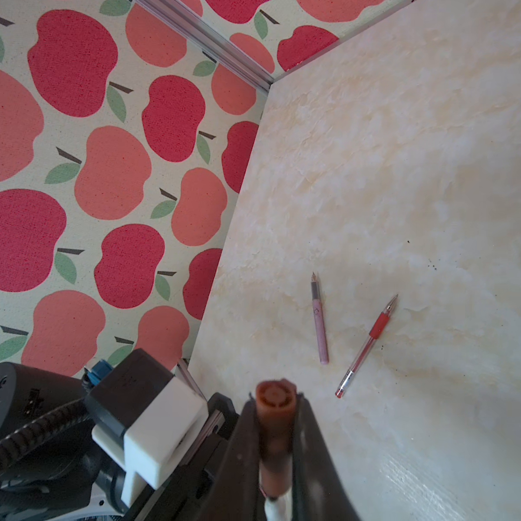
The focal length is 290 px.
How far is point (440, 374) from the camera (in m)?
0.280
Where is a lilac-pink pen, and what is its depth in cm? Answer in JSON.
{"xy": [315, 286], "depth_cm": 43.4}
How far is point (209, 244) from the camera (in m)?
0.774
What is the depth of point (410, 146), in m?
0.372
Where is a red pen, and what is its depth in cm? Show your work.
Pixel: (381, 321)
Edges: (336, 396), (397, 295)
Size in pixels = √((397 − 336)² + (396 − 295)²) = 118 px
Actual size ≈ 13.8 cm
Depth = focal length × actual size ÷ size in pixels = 290 × 13.8 ÷ 118 = 33.9 cm
